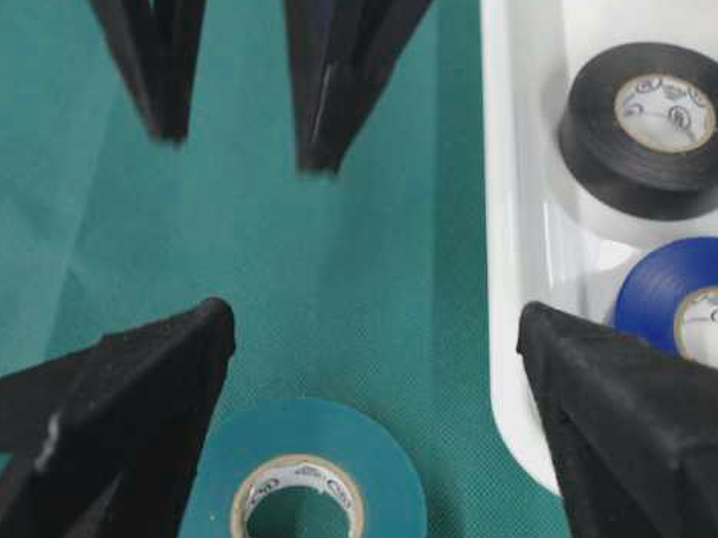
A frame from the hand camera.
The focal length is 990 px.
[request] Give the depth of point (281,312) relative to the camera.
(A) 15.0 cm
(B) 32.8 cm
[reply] (B)
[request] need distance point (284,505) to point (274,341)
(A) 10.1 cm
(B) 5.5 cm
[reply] (B)
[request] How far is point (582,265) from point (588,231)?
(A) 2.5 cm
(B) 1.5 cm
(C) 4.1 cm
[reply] (B)
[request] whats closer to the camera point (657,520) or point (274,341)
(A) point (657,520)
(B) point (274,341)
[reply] (A)
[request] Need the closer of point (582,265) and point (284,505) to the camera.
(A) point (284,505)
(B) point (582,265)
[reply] (A)
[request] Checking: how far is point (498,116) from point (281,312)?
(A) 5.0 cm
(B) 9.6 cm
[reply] (B)
